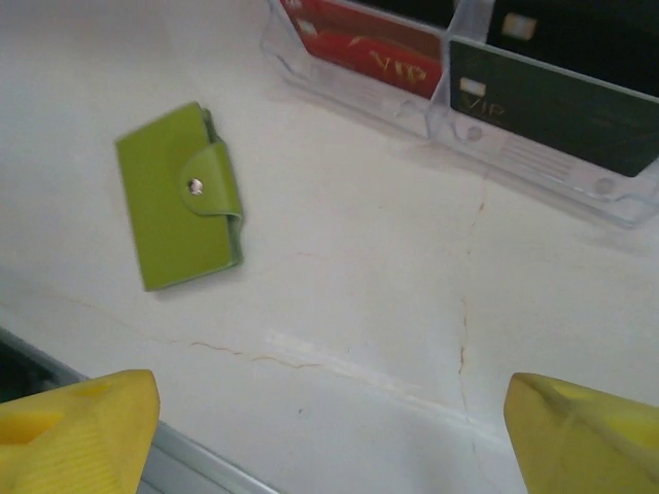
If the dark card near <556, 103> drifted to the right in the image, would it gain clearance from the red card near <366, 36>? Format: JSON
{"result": "yes"}

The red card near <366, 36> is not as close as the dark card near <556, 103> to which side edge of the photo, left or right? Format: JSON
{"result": "right"}

